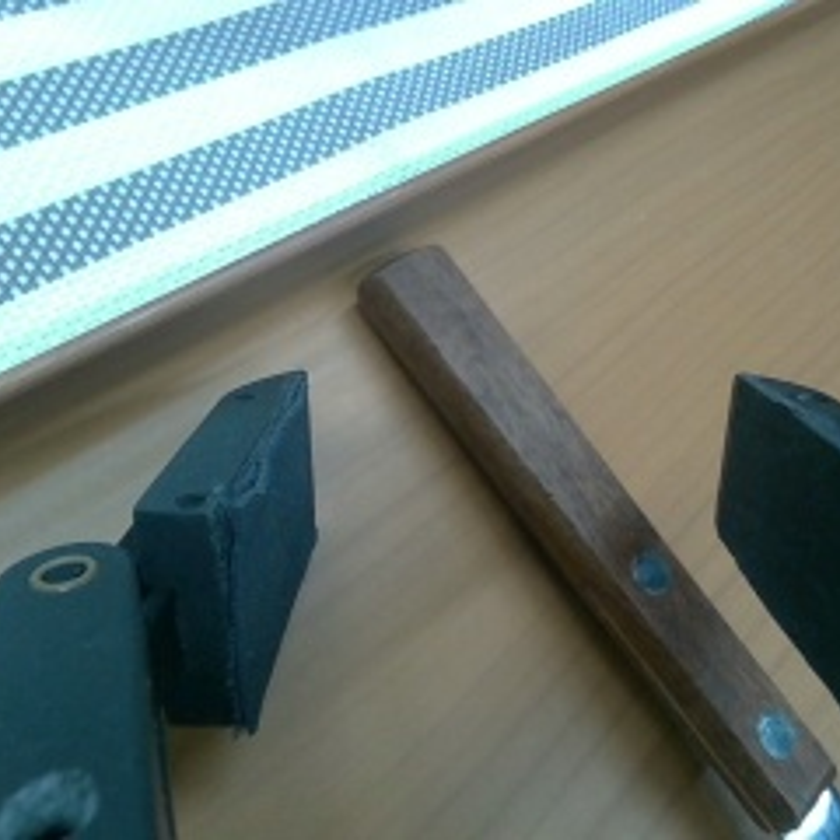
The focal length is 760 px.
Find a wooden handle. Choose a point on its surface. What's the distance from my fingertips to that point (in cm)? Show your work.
Where the fingertips would meet: at (505, 470), depth ≈ 11.4 cm
Wooden handle: at (575, 509), depth ≈ 11.3 cm
Forward = object depth − fingertip depth = 11.3 − 11.4 = -0.1 cm
Right of the fingertips ≈ 1.0 cm
Down from the fingertips ≈ 0.6 cm
Total distance = √(forward² + right² + down²) = √((-0.1)² + 1.0² + 0.6²) = 1.2 cm
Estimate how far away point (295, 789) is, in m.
0.094
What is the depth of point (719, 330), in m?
0.155
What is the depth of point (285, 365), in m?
0.115
